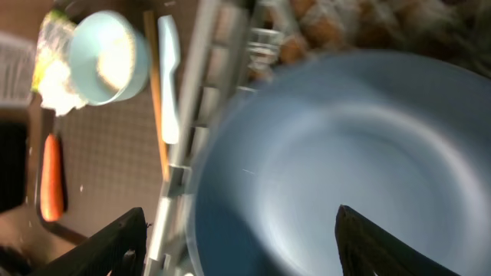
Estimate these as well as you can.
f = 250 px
**Question:** Which horizontal and vertical shift centers the end effector on the light blue utensil at [103, 27]? Use centimeters. Reply in plain English.
**Answer:** 19.2 cm left and 6.6 cm up in the end effector's frame.

**Question:** Tell me the along-axis distance from the gripper's tips to the light blue utensil at [103, 27]. Use centimeters. Tell me briefly.
**Answer:** Around 29.2 cm to go.

**Question:** From the fingertips, how far forward (along the gripper axis) is the carrot at [51, 192]? Use centimeters. Tell me briefly.
**Answer:** About 25.8 cm.

